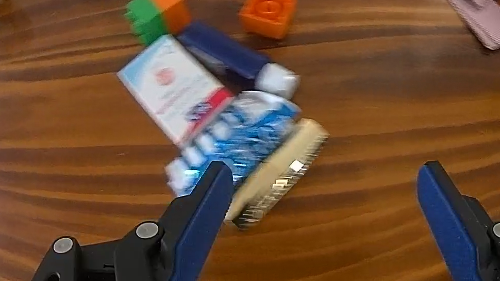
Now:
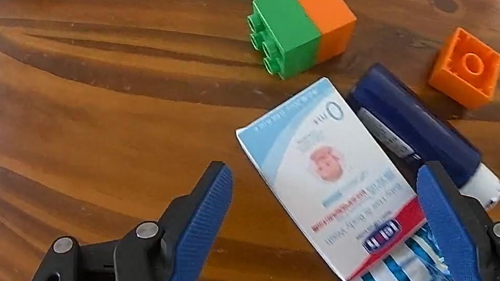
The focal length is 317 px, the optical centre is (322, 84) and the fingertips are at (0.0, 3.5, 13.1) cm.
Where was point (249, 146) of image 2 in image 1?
[125, 77]
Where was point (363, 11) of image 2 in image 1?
out of view
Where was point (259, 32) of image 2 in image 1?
[133, 21]
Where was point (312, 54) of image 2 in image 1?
[161, 25]
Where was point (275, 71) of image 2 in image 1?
[146, 43]
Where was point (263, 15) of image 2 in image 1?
[134, 11]
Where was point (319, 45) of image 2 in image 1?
[163, 18]
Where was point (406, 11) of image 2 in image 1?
out of view
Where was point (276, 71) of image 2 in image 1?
[147, 42]
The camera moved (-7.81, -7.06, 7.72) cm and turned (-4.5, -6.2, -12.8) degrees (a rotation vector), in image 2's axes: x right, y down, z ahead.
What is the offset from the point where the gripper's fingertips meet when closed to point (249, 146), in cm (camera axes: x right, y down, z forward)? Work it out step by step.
Same point in image 1: (125, 77)
Lens distortion: too large to triangulate
Depth by eye ≈ 11.9 cm
Right of the camera = (x - centre x) * depth / focal length = (249 - 322) * 11.9 / 317 = -2.7 cm
Down from the camera = (y - centre y) * depth / focal length = (146 - 84) * 11.9 / 317 = 2.3 cm
From the fingertips = (right, down, depth) - fingertips = (-2.7, 2.3, 11.9) - (0.0, 3.5, 13.1) = (-2.7, -1.2, -1.2) cm
If I closed now, would that point be between the fingertips? maybe
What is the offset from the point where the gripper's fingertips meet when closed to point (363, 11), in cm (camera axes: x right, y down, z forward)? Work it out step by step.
Same point in image 1: out of view, so can't triangulate
Depth by eye ≈ 18.2 cm
Right of the camera = (x - centre x) * depth / focal length = (363 - 322) * 18.2 / 317 = 2.4 cm
Down from the camera = (y - centre y) * depth / focal length = (11 - 84) * 18.2 / 317 = -4.2 cm
From the fingertips = (right, down, depth) - fingertips = (2.4, -4.2, 18.2) - (0.0, 3.5, 13.1) = (2.4, -7.7, 5.1) cm
If I closed now, would that point be between the fingertips? no
